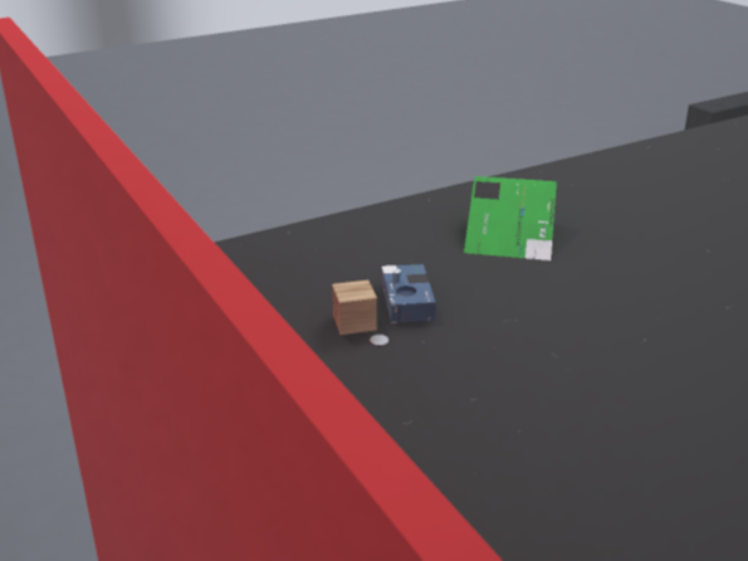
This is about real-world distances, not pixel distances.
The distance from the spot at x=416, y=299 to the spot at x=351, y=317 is 0.074 meters.
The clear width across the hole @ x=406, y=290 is 0.023 meters.
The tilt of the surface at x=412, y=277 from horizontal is 0°.
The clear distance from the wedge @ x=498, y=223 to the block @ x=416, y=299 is 0.087 meters.
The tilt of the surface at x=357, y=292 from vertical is 90°.
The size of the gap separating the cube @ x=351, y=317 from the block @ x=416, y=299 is 0.018 meters.
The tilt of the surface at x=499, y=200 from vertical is 61°.
